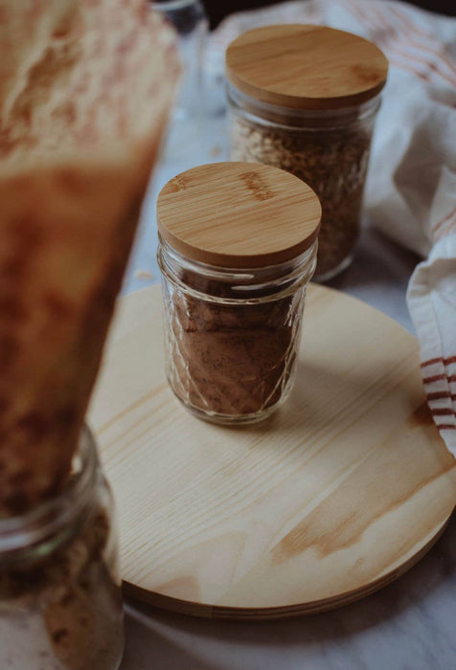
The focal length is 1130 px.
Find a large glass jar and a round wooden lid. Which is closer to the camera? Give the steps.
Large glass jar: pixel (234, 285), depth: about 49.2 cm
Round wooden lid: pixel (305, 67), depth: about 59.8 cm
Compare the depths: 49.2 < 59.8
Closer: large glass jar
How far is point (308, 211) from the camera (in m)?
0.504
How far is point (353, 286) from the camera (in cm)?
65.9
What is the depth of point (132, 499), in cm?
51.9
